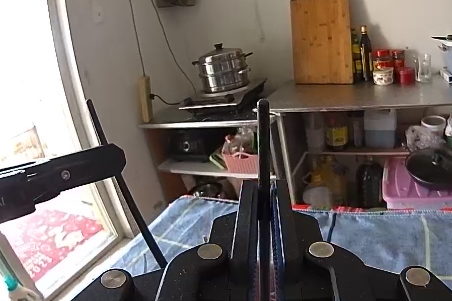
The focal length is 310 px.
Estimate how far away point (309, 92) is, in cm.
141.1
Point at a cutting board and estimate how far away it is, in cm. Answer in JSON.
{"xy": [319, 20], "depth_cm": 145.7}
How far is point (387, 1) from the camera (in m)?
1.341
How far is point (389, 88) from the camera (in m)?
1.254
